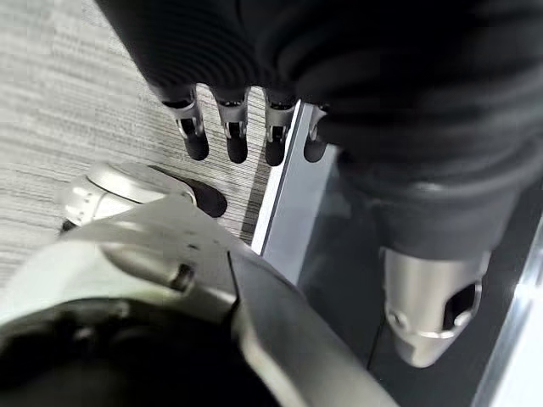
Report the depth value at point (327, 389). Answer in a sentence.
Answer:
It's 2.4 inches away.
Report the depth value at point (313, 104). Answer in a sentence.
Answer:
It's 2.6 inches away.
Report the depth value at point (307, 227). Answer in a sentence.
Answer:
It's 17.7 inches away.
